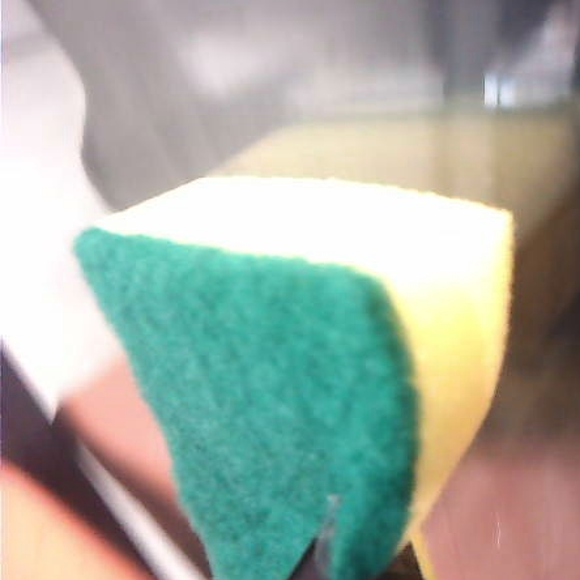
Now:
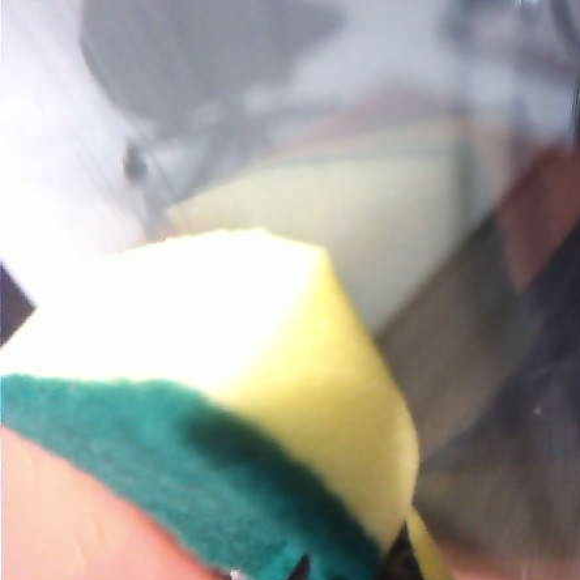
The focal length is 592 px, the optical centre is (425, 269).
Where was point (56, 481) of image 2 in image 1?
[65, 563]
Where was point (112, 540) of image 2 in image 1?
out of view
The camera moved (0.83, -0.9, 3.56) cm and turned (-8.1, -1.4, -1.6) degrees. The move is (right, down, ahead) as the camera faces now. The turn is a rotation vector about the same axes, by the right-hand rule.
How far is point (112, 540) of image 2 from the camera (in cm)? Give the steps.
Match in image 1: out of view, so can't triangulate
Estimated depth ~ 39.2 cm
